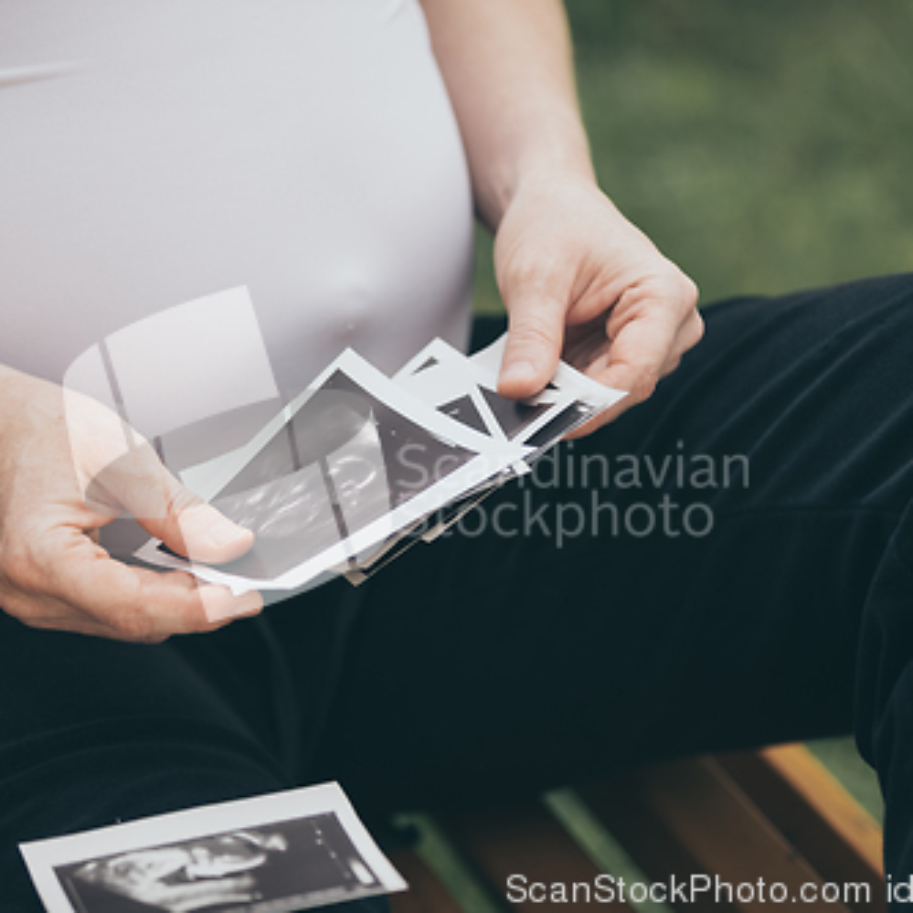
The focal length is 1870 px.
Could you estimate how far the stack of ultrasound photo is from the camera in inches? Leave out the unit.
22.7
What's the distance between the stack of ultrasound photo at pixel column 376, row 464 and the ultrasound photo on bench at pixel column 226, row 873 in inches? Leave out the unit.
5.3
